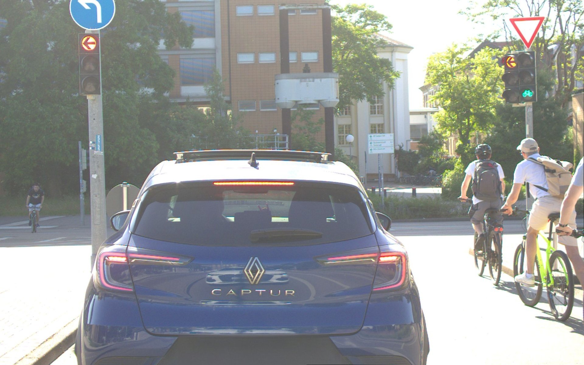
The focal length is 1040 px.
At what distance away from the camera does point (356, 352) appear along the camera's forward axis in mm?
4875

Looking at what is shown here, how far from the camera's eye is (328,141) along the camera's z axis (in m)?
68.3

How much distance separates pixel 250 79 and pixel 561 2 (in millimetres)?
24696

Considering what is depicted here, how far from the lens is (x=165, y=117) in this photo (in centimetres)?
6213

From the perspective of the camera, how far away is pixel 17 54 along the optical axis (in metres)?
51.1

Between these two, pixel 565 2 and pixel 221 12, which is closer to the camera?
pixel 565 2

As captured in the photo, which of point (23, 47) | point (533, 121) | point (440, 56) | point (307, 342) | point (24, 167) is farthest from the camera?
point (440, 56)

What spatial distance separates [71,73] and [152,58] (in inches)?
172

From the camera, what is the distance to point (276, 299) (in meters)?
4.85

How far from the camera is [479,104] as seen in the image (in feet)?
248

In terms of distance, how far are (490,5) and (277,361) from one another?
6754cm

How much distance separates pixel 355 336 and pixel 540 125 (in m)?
35.2

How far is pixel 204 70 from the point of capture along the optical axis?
79.6 meters

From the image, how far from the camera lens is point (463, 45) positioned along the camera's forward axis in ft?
236

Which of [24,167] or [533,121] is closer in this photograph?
[533,121]

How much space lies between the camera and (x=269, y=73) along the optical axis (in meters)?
79.5

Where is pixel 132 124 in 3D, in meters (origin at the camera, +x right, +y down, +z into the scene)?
(-7.97, -2.75, 52.71)

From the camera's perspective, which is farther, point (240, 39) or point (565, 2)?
point (240, 39)

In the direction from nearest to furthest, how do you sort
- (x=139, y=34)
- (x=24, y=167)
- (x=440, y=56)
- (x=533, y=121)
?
(x=533, y=121) → (x=139, y=34) → (x=24, y=167) → (x=440, y=56)

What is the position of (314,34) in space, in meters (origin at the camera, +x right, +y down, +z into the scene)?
(1.89, -10.97, 79.59)

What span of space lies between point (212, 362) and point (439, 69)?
75.7m

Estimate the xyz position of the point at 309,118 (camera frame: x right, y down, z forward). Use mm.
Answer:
(1277, -3934, 68473)

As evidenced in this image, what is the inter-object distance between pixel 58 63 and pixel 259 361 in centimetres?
4780
